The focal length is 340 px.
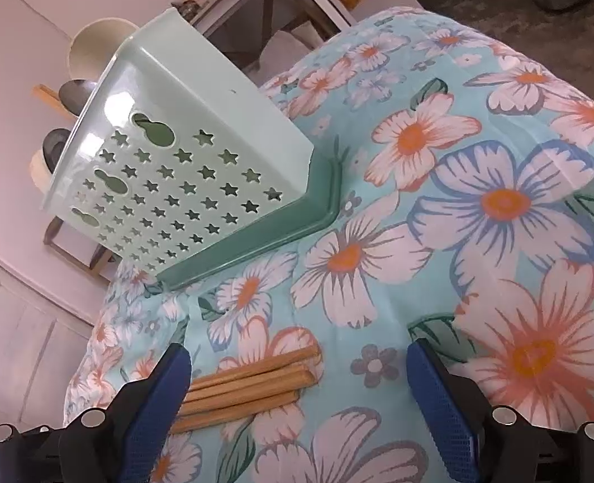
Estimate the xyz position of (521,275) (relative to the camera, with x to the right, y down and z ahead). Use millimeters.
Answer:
(69, 10, 90)

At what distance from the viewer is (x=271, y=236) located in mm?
200

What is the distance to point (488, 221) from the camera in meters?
0.11

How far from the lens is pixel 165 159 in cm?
16.7

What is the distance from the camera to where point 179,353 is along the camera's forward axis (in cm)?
9.9

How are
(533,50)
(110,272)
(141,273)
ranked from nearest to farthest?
(141,273)
(533,50)
(110,272)

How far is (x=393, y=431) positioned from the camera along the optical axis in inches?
3.60

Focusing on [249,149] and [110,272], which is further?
[110,272]

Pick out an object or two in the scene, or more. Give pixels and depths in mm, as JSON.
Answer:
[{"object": "chopsticks", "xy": [252, 386], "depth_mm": 142}, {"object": "round table", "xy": [515, 207], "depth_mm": 102}, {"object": "basket", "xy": [191, 145], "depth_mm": 158}, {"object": "pale bowl", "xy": [96, 39], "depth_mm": 148}]

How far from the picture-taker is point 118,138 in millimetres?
157

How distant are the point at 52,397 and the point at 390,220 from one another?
193.4cm

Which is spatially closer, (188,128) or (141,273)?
(188,128)

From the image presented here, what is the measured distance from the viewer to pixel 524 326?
0.08 metres

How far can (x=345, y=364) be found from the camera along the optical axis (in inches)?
4.73

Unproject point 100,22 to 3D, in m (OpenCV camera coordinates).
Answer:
(-0.111, -0.126, 0.142)

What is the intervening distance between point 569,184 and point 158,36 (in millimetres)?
174

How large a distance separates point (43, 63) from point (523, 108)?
2756 millimetres

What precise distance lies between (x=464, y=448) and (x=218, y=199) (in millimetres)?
167
